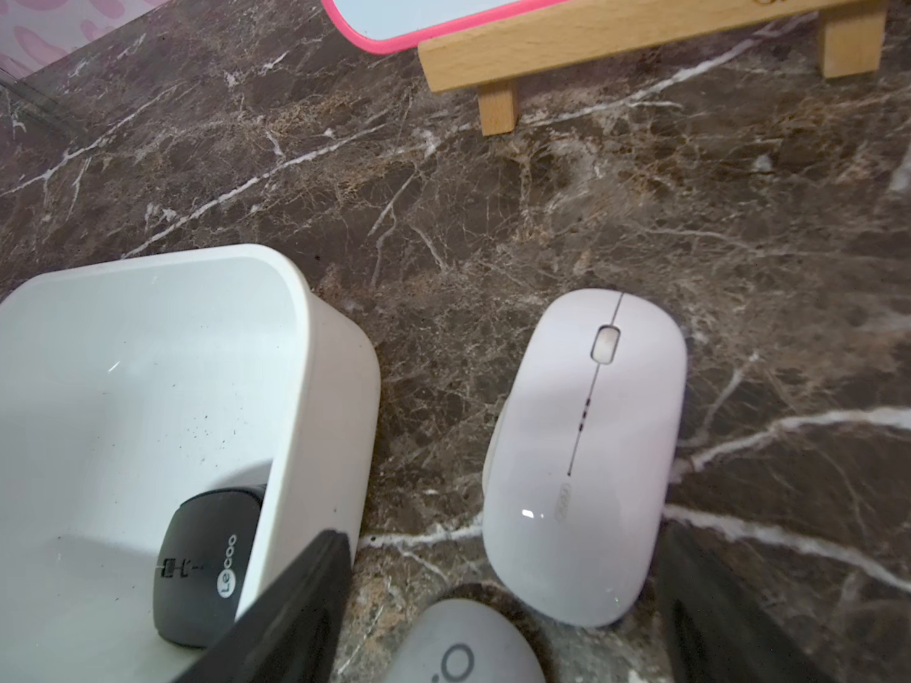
how wide would u say the mouse @ (584, 435) is
Give it in meters.
Answer:
0.060
